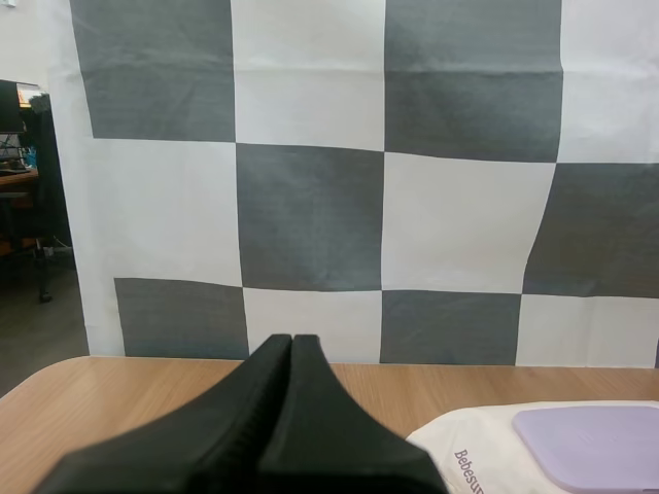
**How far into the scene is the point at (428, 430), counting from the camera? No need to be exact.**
roughly 0.29 meters

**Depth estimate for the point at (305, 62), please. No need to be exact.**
roughly 0.38 meters

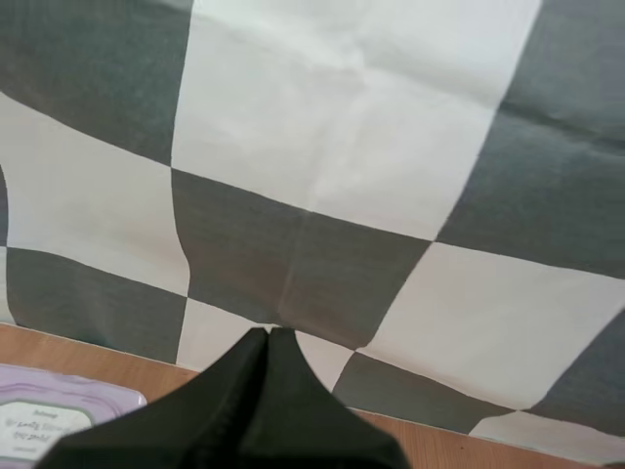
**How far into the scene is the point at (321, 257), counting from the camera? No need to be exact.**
roughly 0.23 meters

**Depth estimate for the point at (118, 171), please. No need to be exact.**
roughly 0.22 meters

